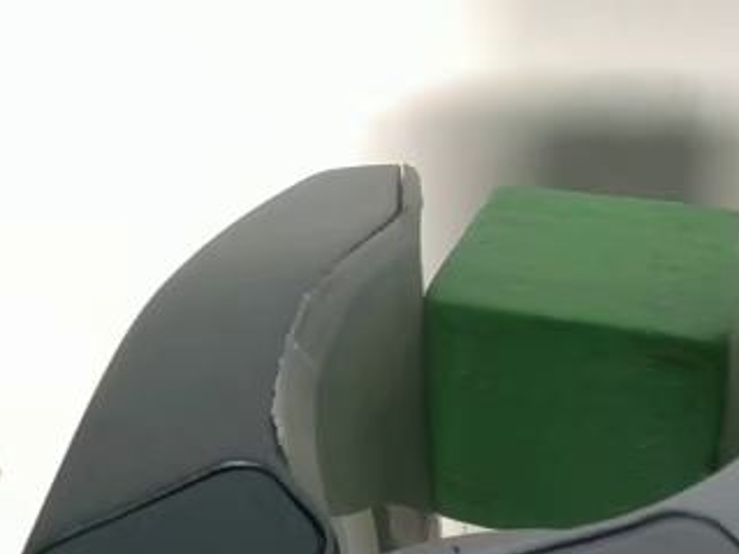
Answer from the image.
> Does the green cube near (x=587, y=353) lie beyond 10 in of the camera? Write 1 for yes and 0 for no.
0
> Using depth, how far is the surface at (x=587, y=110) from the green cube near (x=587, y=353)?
4.8 in.
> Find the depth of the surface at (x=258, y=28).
8.7 in.
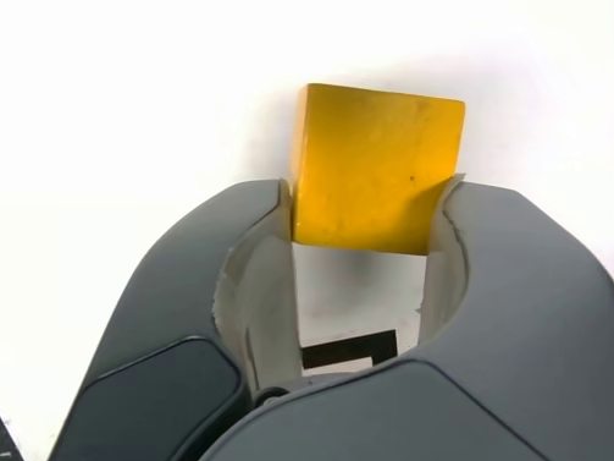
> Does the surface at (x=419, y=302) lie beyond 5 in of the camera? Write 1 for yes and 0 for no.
1
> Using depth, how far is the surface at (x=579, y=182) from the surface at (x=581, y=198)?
0.4 in.
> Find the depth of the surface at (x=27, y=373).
11.6 in.
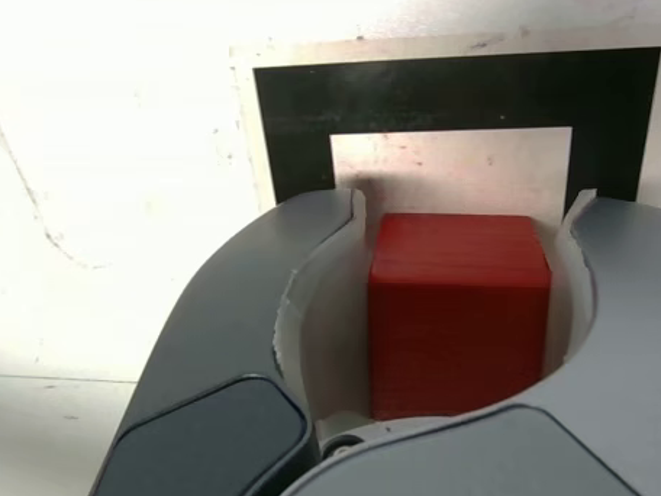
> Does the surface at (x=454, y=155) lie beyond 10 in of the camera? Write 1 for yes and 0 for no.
0
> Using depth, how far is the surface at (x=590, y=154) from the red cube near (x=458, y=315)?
2.2 in.
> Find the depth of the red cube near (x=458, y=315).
4.8 in.
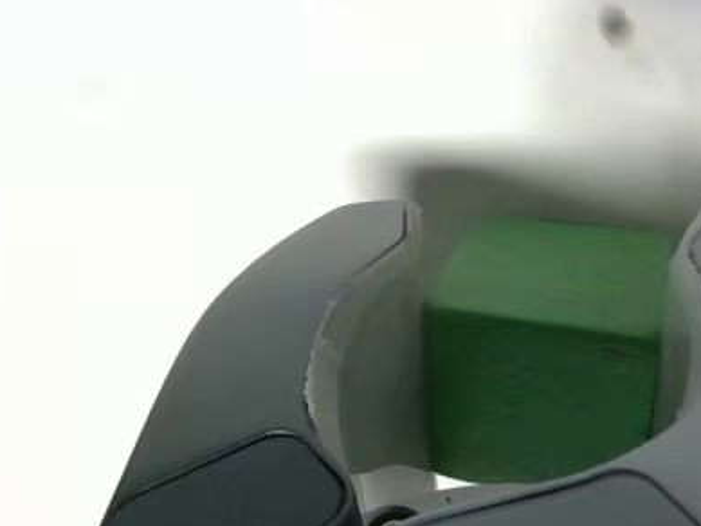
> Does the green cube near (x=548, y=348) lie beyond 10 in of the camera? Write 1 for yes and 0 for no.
0
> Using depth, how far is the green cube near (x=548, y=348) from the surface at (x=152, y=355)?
5.4 in.
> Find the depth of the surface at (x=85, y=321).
8.5 in.
